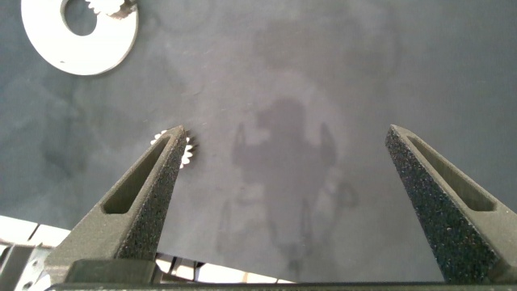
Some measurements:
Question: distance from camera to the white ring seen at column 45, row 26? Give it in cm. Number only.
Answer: 32.2

